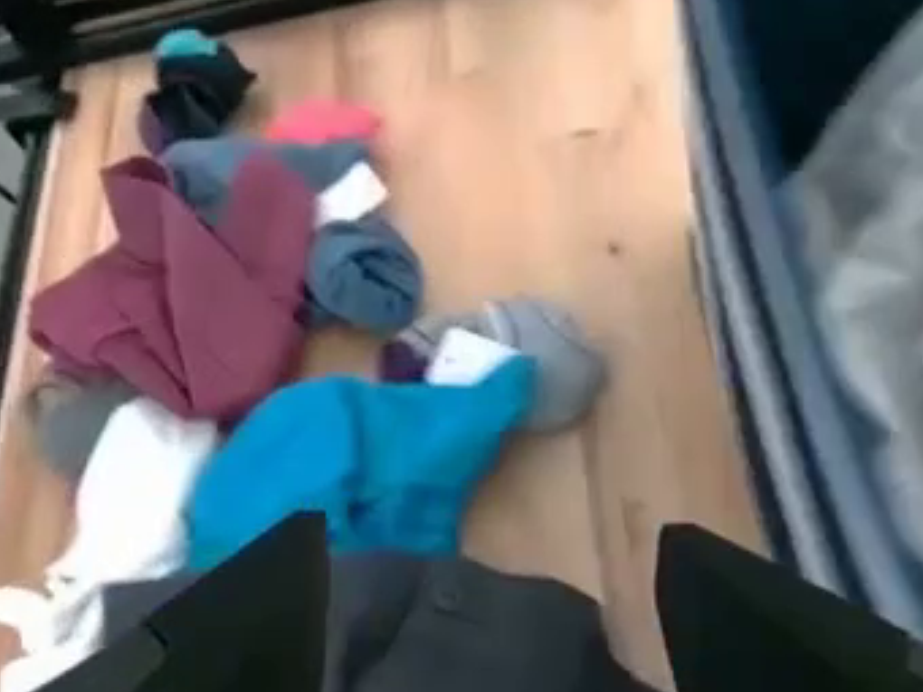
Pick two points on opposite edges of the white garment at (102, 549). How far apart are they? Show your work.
Physical size ≈ 17.2 cm
Opposite edges: (0, 690), (195, 422)
Size in pixels = √((195 − 0)² + (690 − 422)²) = 331 px
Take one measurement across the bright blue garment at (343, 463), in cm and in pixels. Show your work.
Physical size ≈ 16.2 cm
Opposite edges: (201, 473), (494, 453)
Size in pixels = √((494 − 201)² + (473 − 453)²) = 294 px
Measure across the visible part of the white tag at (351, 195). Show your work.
Physical size ≈ 4.7 cm
Opposite edges: (315, 220), (378, 178)
Size in pixels = √((378 − 315)² + (220 − 178)²) = 76 px
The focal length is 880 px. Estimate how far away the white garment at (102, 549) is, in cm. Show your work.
Distance = focal length × physical size / size in pixels = 880 × 17.2 / 331 = 45.7 cm
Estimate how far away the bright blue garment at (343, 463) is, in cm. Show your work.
Distance = focal length × physical size / size in pixels = 880 × 16.2 / 294 = 48.5 cm
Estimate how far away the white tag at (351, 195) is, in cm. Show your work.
Distance = focal length × physical size / size in pixels = 880 × 4.7 / 76 = 54.4 cm
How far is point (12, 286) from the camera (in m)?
0.620
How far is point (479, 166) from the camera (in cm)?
58.0
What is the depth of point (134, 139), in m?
0.663
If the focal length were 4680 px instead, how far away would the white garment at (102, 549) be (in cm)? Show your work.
Distance = focal length × physical size / size in pixels = 4680 × 17.2 / 331 = 243.2 cm
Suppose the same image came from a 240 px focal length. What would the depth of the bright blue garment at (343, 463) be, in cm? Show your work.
Distance = focal length × physical size / size in pixels = 240 × 16.2 / 294 = 13.2 cm
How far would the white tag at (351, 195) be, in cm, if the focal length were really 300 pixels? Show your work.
Distance = focal length × physical size / size in pixels = 300 × 4.7 / 76 = 18.6 cm
